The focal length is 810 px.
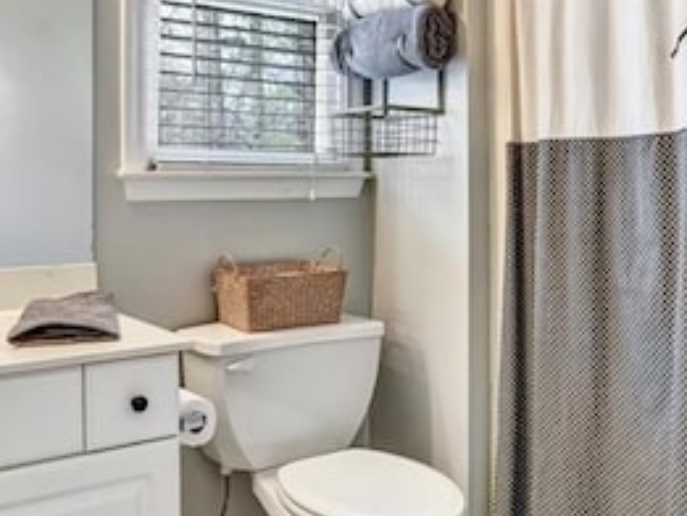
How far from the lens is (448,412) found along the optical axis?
222cm

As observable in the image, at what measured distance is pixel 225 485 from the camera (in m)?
2.25

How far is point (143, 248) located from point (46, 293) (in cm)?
27

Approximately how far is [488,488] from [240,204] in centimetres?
102

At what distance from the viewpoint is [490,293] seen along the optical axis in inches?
85.6

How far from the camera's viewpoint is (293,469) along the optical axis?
1.96 metres

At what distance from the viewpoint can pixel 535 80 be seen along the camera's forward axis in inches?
79.1

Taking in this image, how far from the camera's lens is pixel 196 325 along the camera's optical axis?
2163 mm

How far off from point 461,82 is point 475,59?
72 mm

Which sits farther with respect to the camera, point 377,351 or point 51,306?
point 377,351

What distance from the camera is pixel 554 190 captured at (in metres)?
2.00

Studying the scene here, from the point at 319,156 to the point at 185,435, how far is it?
3.00ft

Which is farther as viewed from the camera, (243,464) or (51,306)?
(243,464)

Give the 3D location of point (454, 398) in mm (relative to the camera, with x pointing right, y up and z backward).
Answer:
(300, -372, -2206)

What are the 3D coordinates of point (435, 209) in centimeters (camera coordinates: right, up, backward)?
(26, 14, -223)

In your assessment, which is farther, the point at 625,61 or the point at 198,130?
the point at 198,130

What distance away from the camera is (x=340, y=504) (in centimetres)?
178

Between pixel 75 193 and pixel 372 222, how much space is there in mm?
898

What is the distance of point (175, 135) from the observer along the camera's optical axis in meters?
2.11

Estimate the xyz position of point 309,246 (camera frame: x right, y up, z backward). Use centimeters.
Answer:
(-10, 4, -236)

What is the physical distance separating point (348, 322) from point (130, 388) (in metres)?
0.76
